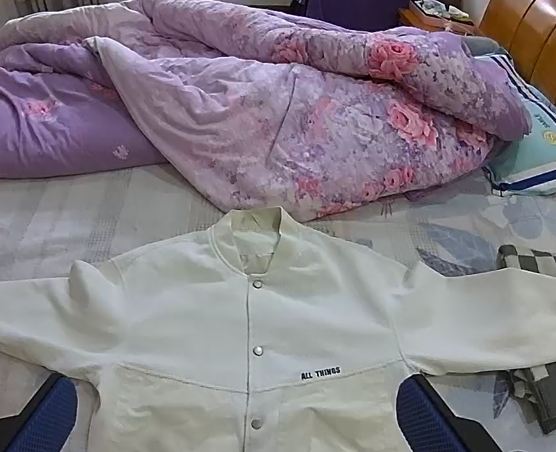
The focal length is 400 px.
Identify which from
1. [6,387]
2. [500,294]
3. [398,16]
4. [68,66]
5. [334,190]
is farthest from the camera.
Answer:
[398,16]

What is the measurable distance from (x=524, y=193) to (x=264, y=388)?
0.833 meters

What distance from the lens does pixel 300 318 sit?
664 mm

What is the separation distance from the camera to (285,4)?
9.277 ft

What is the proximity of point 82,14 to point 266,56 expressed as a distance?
71.4 centimetres

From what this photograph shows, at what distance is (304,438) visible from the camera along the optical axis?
52.6cm

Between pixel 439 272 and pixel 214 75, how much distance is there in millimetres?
670

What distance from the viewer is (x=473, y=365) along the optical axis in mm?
587

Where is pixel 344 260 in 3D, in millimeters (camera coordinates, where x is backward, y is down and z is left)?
(-745, 63, -125)

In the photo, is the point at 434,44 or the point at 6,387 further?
the point at 434,44

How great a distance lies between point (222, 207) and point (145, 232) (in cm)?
16.6

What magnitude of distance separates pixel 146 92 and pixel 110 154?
0.168m

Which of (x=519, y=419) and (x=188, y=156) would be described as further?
(x=188, y=156)

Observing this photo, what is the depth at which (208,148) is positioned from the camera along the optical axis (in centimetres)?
84.3

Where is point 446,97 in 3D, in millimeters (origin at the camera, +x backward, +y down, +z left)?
(-793, -286, -371)

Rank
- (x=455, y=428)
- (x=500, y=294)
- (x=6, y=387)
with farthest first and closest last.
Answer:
(x=500, y=294), (x=6, y=387), (x=455, y=428)

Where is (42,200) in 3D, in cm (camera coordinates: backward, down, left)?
(-82.1, -7.2, 54.7)

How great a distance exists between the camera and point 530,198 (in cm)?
91.0

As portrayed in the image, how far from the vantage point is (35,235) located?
75.2 cm

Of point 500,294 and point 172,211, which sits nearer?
point 500,294

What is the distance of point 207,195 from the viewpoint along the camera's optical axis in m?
0.840

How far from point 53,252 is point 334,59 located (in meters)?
0.769

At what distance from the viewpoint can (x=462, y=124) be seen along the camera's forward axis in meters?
0.850
